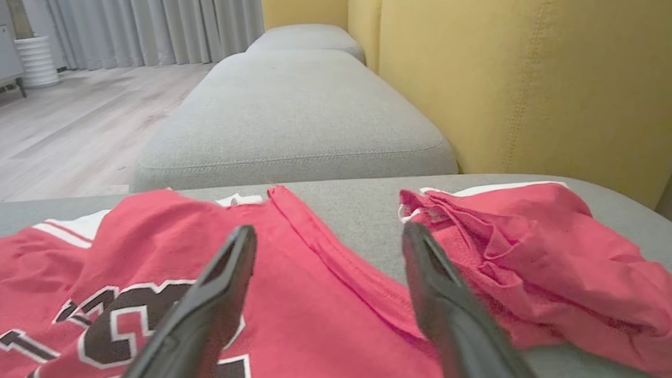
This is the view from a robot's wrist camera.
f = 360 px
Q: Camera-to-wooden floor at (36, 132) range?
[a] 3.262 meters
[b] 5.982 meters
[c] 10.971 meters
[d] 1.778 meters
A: d
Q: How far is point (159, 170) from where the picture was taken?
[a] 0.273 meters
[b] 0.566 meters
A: b
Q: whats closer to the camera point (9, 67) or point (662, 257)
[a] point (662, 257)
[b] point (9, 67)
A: a
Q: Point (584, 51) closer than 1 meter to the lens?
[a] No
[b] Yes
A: b
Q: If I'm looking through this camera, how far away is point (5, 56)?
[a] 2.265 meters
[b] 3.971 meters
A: a
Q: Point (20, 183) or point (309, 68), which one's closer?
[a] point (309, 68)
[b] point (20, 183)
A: a
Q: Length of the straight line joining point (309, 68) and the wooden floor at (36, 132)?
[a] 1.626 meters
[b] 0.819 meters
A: a
